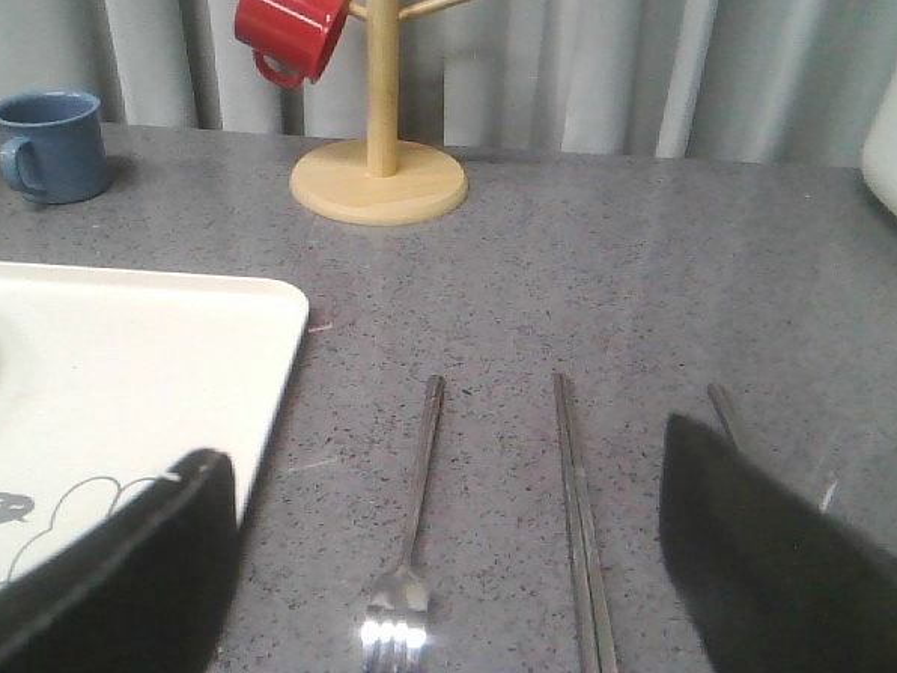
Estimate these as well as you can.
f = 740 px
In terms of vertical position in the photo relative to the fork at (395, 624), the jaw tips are further up.
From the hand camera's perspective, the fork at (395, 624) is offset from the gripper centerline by 15.7 centimetres down.
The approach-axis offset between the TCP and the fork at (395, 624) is 13.5 centimetres.
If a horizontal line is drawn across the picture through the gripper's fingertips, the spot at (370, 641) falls below it.
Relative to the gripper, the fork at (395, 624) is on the left.
